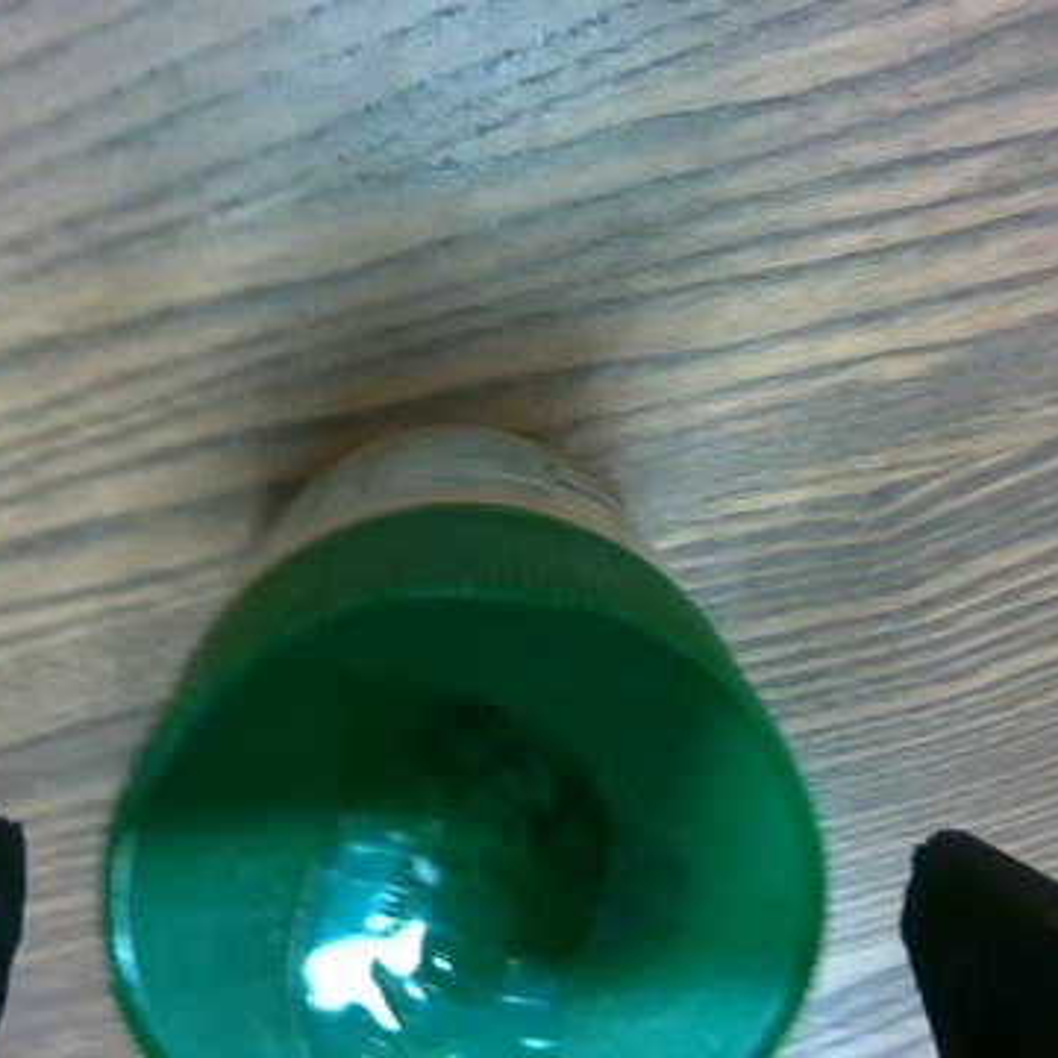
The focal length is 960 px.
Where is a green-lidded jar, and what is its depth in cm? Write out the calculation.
Pixel: (462, 853)
Edges: (148, 743), (783, 743)
Size in pixels = 783 - 148 = 635 px
Actual size ≈ 5.2 cm
Distance = focal length * actual size / size in pixels = 960 * 5.2 / 635 = 7.9 cm
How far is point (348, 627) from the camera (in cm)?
7.5
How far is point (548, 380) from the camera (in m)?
0.157
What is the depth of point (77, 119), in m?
0.145
